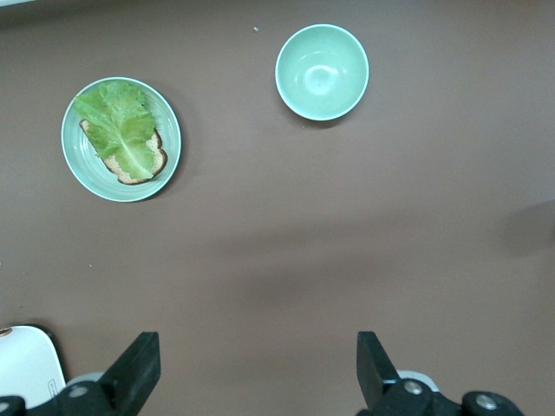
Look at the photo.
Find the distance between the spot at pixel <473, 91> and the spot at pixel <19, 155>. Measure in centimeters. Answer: 76.4 centimeters
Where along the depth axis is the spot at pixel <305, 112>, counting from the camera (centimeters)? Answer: 50.9 centimeters
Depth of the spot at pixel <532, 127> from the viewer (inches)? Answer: 20.7 inches
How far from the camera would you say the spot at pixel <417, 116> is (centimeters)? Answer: 53.3 centimeters
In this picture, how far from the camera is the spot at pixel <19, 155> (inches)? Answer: 22.8 inches
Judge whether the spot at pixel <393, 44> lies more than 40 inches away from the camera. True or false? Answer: false
